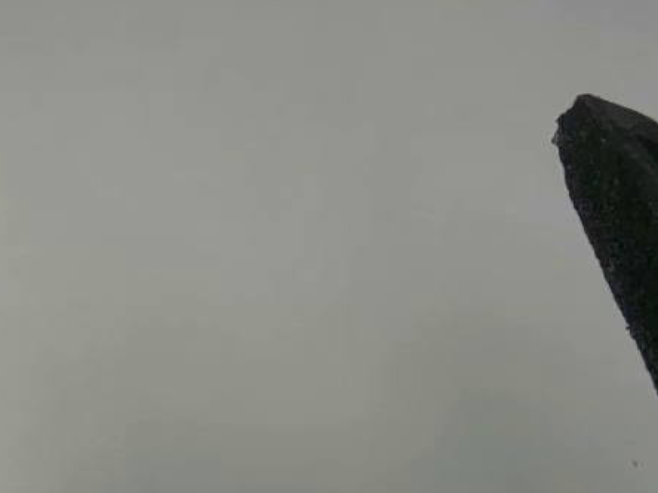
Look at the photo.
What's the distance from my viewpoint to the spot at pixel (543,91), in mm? Approximately 365 mm.
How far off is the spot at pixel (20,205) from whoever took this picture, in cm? Approximately 29.1 cm.
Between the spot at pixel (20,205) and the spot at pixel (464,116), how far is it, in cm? Approximately 15.8 cm.
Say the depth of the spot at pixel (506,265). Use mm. Approximately 303 mm.
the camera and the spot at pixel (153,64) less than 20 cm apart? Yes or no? No.
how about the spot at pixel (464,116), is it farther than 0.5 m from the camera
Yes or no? No.
